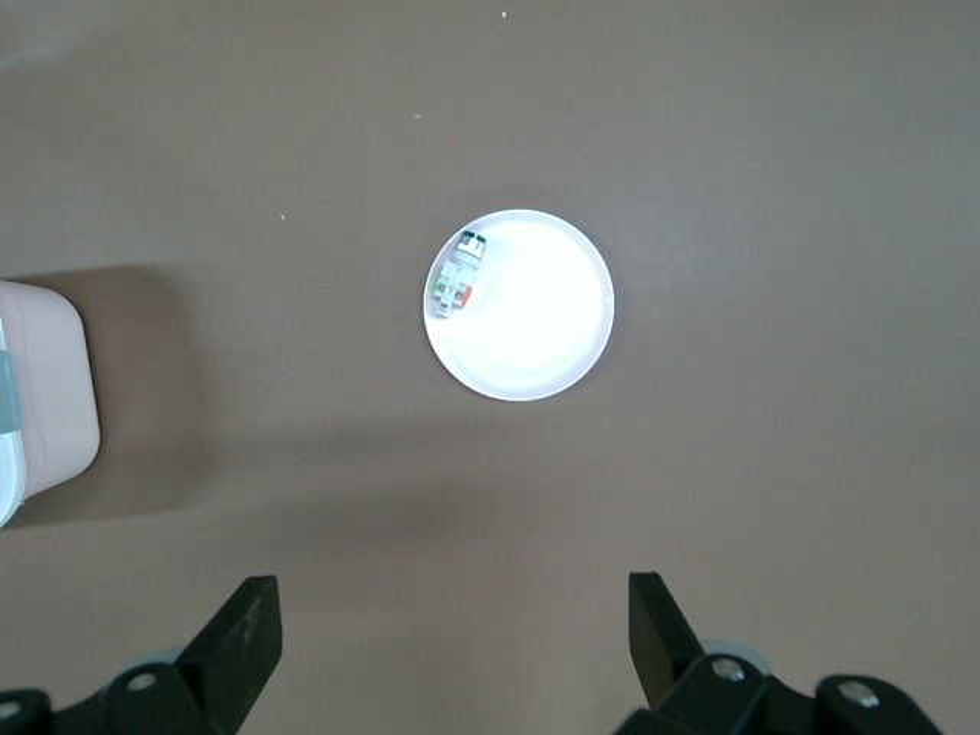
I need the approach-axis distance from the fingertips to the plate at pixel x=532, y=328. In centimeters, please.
43.4
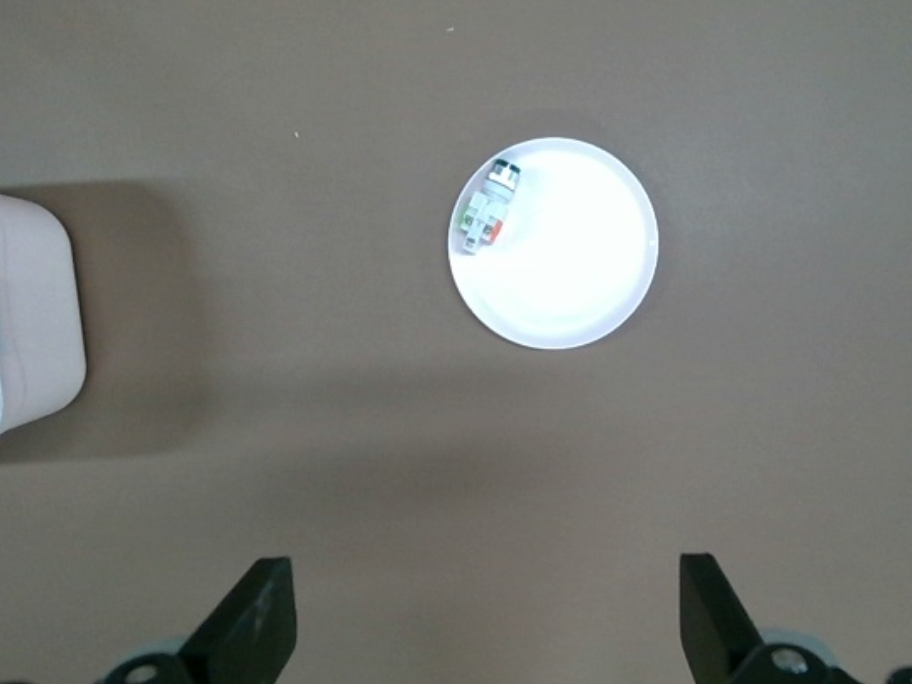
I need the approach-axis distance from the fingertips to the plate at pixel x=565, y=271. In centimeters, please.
43.8
